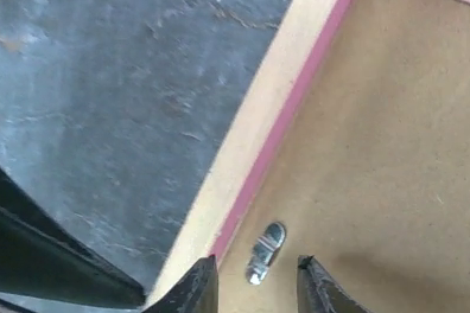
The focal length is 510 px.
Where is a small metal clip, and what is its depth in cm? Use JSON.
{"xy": [270, 241], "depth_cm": 17.1}
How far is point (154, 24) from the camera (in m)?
0.224
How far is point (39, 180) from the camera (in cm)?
26.4
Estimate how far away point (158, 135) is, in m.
0.218
